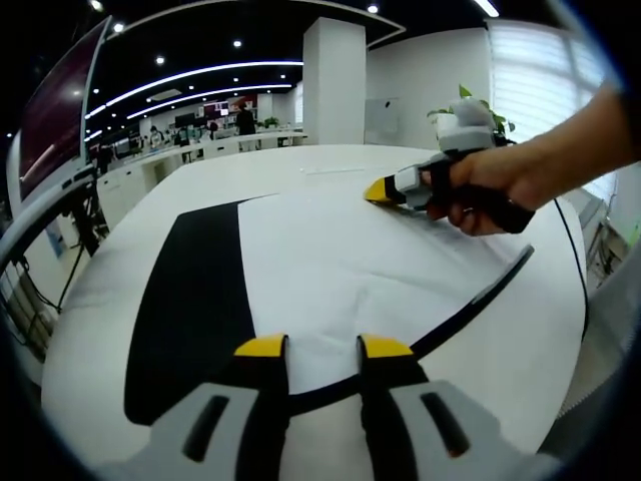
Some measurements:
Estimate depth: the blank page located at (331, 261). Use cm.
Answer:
18.6
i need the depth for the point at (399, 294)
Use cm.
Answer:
14.7
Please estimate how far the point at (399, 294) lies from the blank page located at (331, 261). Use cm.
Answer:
6.7
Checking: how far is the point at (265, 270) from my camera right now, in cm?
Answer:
17.8
